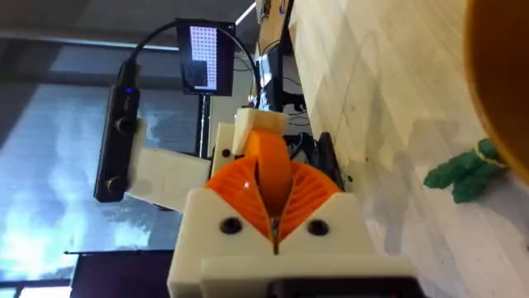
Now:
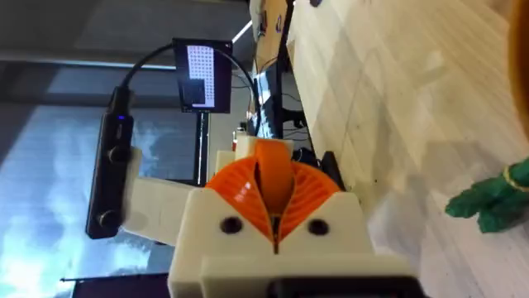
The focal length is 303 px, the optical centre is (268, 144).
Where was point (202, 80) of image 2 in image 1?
[205, 62]
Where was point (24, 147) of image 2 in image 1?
[27, 125]
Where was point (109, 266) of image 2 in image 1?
[110, 243]
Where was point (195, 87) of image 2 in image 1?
[197, 69]
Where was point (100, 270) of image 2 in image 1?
[102, 245]
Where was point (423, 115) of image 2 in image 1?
[412, 95]
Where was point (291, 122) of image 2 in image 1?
[291, 106]
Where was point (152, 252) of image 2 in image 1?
[152, 233]
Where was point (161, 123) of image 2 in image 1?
[163, 105]
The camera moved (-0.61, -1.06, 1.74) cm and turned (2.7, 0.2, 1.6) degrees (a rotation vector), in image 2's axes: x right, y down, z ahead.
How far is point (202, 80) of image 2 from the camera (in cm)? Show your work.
In image 1: (205, 62)
Lens distortion: small
Without the rotation = (205, 62) rotated by (-2.7, -0.2, -1.6) degrees = (203, 79)
Shift in x = 203 - 202 = 1 px, too small to triangulate
Depth ≈ 193.0 cm
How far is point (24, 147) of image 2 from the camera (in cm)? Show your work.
In image 1: (27, 125)
Lens distortion: small
Without the rotation = (27, 125) rotated by (-2.7, -0.2, -1.6) degrees = (25, 146)
Shift in x = 25 - 24 = 1 px, too small to triangulate
Depth ≈ 231.4 cm
